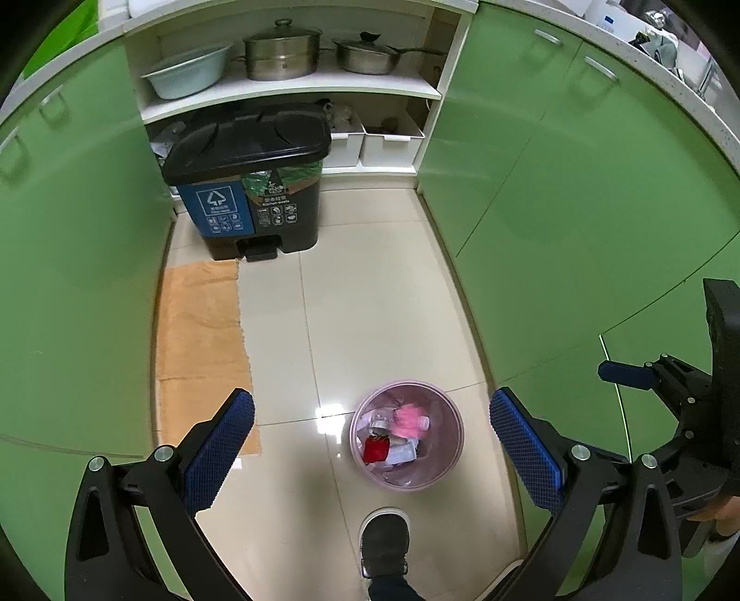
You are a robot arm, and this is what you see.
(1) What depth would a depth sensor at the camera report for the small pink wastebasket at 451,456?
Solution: ~47.4 centimetres
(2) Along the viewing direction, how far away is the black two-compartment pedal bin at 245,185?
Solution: ~54.1 centimetres
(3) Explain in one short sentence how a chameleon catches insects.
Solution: A chameleon catches insects by shooting out its long, sticky tongue.
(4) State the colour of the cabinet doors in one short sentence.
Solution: The cabinet doors are green.
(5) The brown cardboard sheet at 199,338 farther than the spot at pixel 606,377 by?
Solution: ~49.8 centimetres
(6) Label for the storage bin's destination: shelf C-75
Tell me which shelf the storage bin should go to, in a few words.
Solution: Shelf C-75
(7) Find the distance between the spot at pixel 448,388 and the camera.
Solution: ~72.8 centimetres
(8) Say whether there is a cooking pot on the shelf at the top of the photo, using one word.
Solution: Yes
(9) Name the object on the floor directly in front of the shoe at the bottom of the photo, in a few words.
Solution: A small round wastebasket
